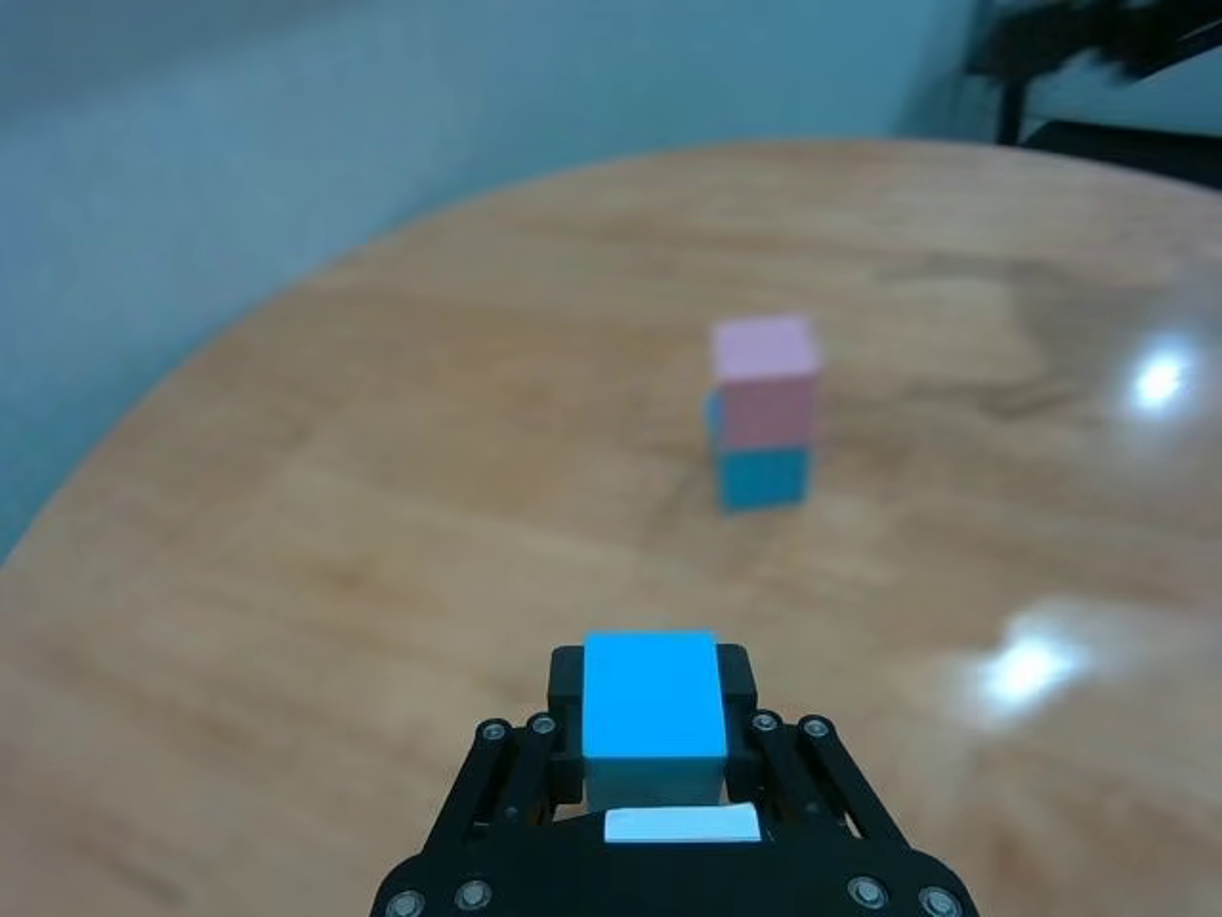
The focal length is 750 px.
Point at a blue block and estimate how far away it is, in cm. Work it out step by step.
Pixel: (652, 692)
Opposite edges: (583, 722), (723, 717)
Size in the image = sqrt((723 - 583)**2 + (722 - 717)**2) = 140 px
Real size ~ 2.8 cm
Distance from the camera = focal length * real size / size in the image = 750 * 2.8 / 140 = 15.0 cm
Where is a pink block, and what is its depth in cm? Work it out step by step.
Pixel: (766, 358)
Opposite edges: (763, 317), (773, 446)
Size in the image = sqrt((773 - 763)**2 + (446 - 317)**2) = 129 px
Real size ~ 4.1 cm
Distance from the camera = focal length * real size / size in the image = 750 * 4.1 / 129 = 23.8 cm
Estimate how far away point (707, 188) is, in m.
0.45
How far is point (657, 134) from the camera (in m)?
0.65
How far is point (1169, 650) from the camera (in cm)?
20.7
